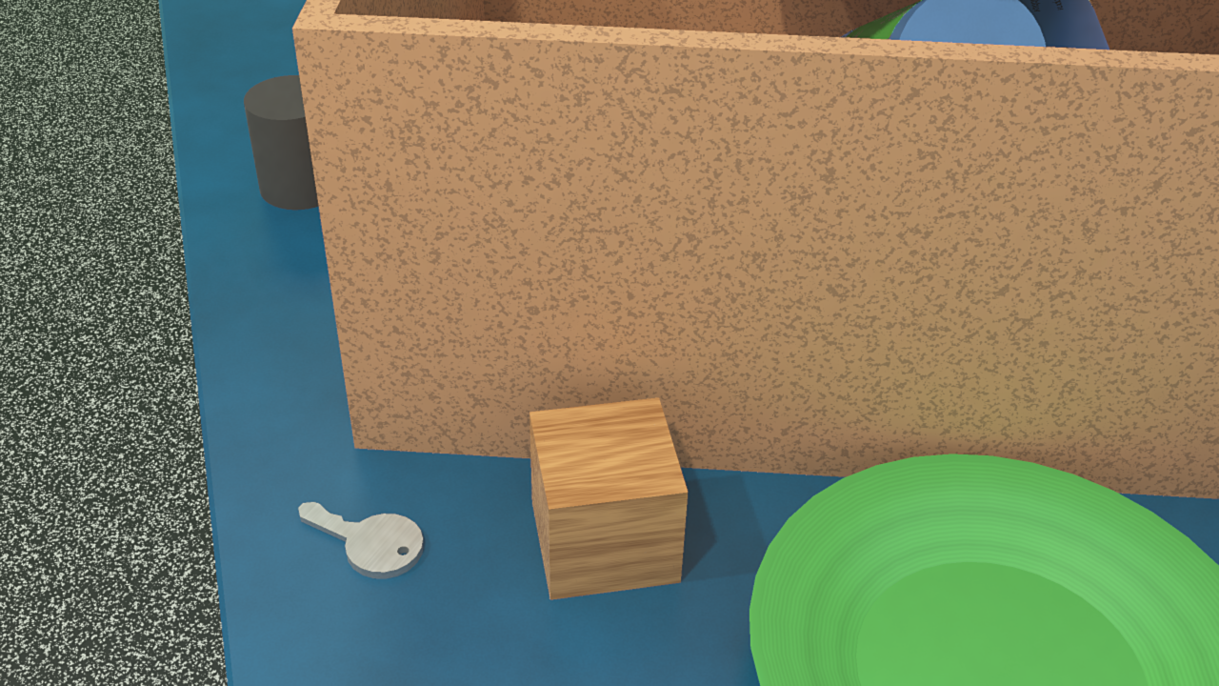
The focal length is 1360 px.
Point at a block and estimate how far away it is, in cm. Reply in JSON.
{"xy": [607, 497], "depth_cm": 42.3}
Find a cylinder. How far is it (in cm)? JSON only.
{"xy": [281, 143], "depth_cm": 59.1}
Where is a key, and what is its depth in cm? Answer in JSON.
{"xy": [370, 540], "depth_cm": 46.1}
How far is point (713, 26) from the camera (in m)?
0.697
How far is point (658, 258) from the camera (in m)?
0.434
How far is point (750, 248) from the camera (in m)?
0.429
